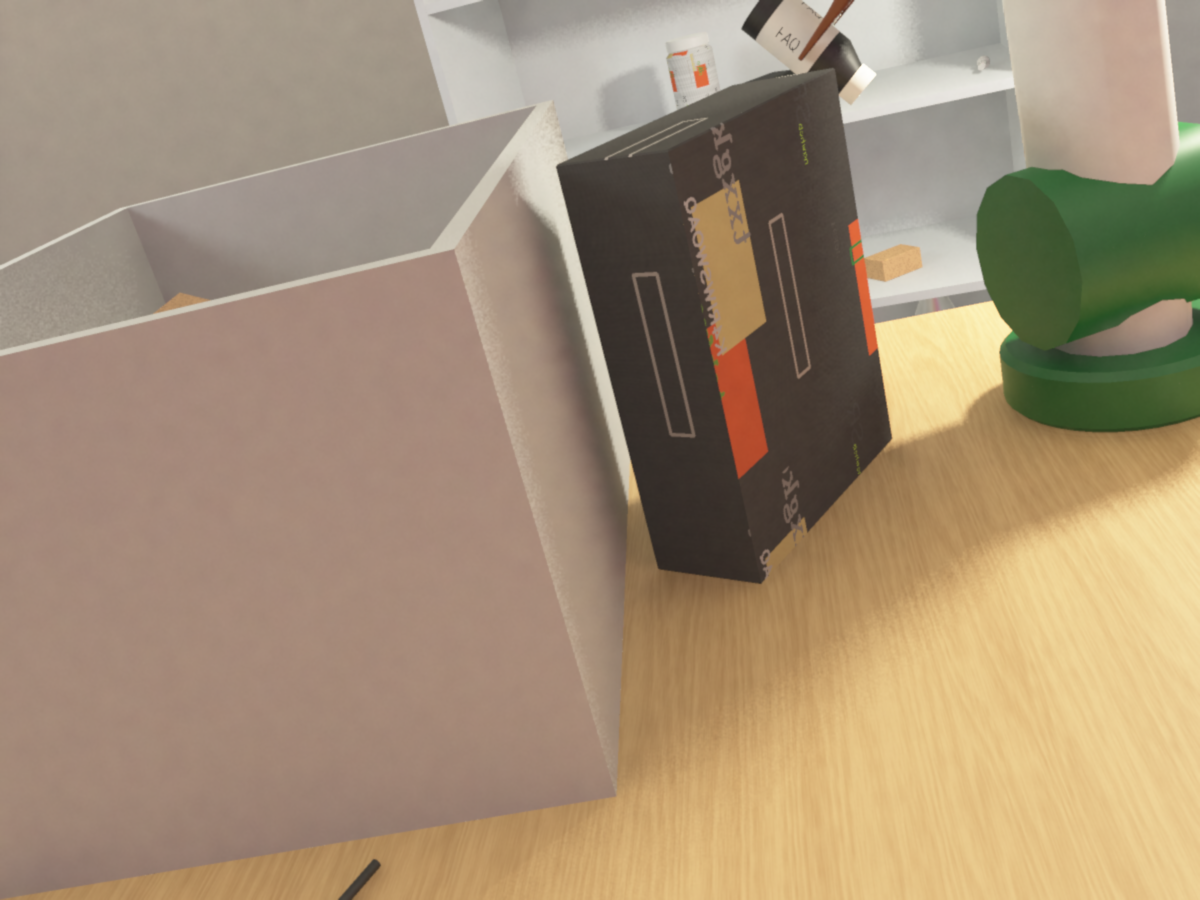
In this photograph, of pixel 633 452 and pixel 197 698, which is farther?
pixel 633 452

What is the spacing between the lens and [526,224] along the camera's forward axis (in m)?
0.513

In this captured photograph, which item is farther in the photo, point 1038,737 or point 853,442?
point 853,442

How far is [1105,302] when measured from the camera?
23.05 inches

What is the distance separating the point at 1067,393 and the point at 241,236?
52.2cm

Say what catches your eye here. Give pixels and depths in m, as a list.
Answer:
- bottle [793,34]: 0.892 m

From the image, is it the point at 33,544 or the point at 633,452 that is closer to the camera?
the point at 33,544

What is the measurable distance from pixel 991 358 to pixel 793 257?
0.242 meters

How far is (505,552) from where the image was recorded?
401 millimetres

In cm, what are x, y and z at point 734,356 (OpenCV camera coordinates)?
(6.2, -4.3, 52.7)

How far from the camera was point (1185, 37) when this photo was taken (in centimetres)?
252.6

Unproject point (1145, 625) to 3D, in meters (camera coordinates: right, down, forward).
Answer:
(0.219, 0.070, 0.459)

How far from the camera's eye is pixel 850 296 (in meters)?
0.617

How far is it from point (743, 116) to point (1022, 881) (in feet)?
1.107

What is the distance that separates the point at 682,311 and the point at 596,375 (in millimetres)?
149

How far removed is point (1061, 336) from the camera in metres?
0.607

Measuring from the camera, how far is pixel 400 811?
17.69 inches

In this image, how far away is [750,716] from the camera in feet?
1.532
